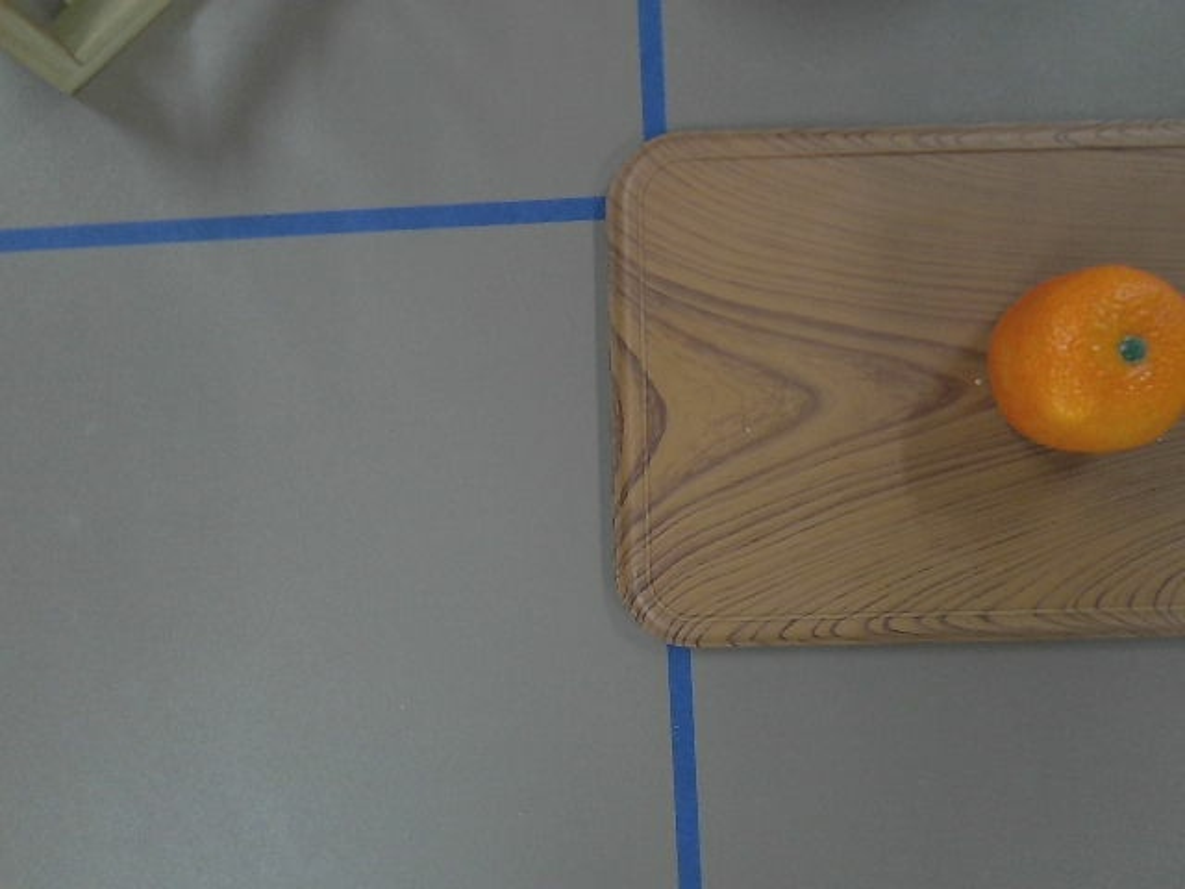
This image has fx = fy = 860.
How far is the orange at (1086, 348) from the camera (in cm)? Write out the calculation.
Real size ≈ 6.8 cm
Opposite edges: (1086, 269), (1086, 450)
Apparent size = 450 − 269 = 181 px
Depth = focal length × real size / apparent size = 860 × 6.8 / 181 = 32.3 cm
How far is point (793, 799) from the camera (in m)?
0.372
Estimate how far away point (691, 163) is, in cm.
36.3
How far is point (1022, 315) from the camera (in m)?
0.330
